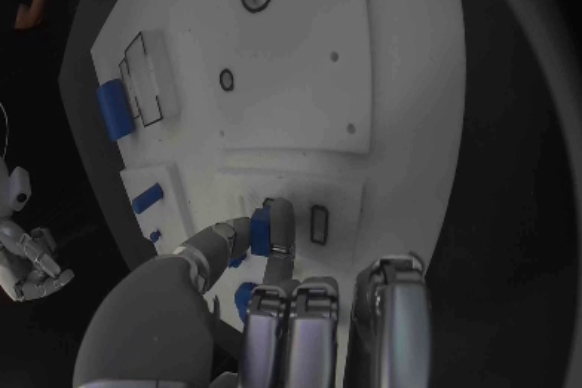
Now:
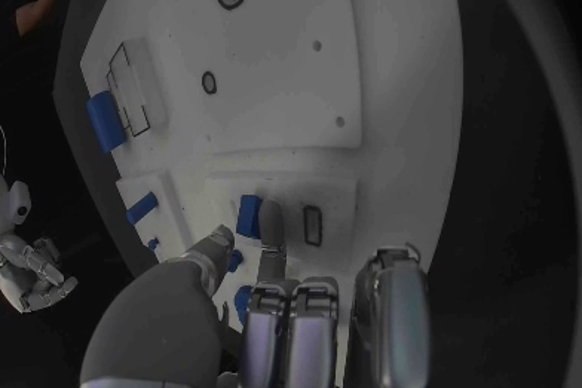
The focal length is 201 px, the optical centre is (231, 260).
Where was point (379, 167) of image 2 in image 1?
[384, 173]
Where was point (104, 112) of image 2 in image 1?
[114, 100]
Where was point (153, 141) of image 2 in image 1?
[163, 133]
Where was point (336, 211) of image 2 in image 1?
[342, 212]
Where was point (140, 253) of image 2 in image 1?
[139, 245]
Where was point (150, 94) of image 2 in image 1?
[165, 86]
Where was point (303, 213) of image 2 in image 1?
[311, 212]
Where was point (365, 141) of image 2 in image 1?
[373, 149]
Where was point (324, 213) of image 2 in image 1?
[331, 213]
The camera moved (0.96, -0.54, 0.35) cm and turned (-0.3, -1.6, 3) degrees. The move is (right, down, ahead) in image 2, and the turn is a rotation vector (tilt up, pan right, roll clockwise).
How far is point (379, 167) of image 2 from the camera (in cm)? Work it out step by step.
In image 1: (384, 173)
Lens distortion: too large to triangulate
Depth ≈ 8.5 cm
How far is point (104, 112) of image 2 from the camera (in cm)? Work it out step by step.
In image 1: (114, 100)
Lens distortion: too large to triangulate
Depth ≈ 18.9 cm
